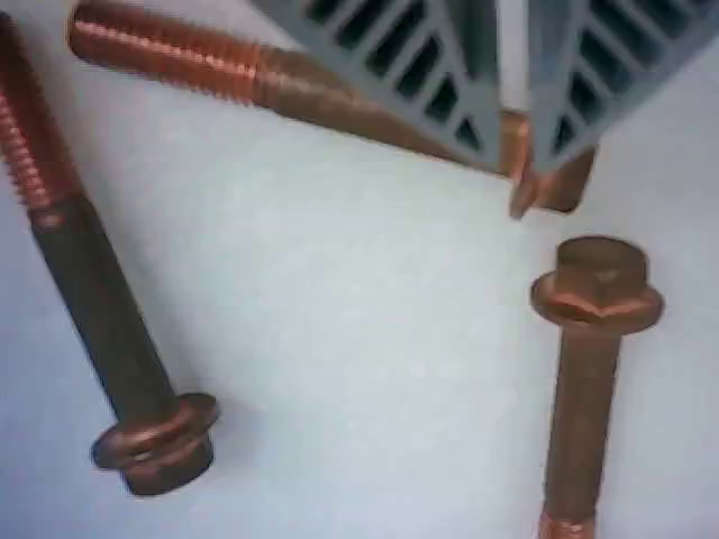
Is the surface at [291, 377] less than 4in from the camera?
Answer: No
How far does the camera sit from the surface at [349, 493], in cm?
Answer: 19.5cm
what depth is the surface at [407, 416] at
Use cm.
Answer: 19.5cm
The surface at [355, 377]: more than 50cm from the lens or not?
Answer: No
